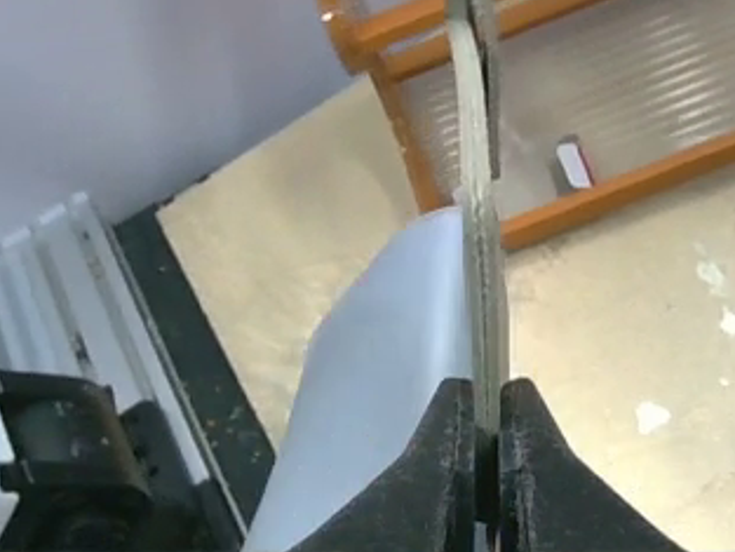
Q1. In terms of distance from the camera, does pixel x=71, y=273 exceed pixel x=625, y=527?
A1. Yes

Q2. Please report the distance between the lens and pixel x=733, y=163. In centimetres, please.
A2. Roughly 52.2 cm

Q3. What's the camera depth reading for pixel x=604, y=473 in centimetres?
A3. Roughly 45.6 cm

